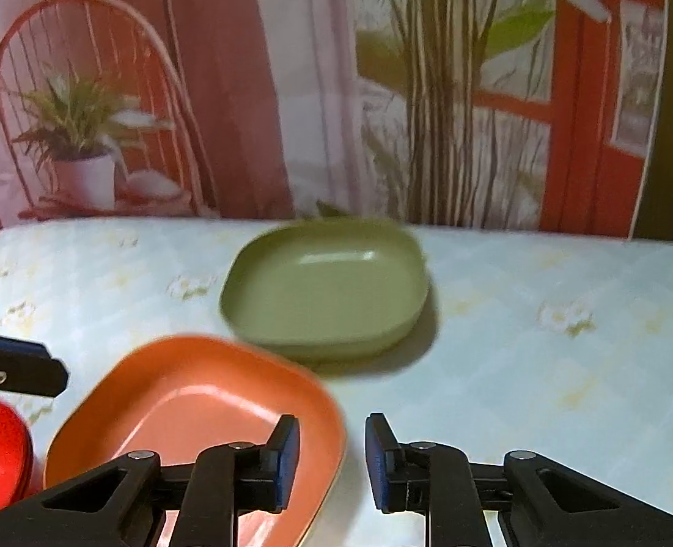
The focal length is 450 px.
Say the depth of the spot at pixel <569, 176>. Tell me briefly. It's roughly 41.7 cm from the lens.
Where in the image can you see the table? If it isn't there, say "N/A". <567, 379>
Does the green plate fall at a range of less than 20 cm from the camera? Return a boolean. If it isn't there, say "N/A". false
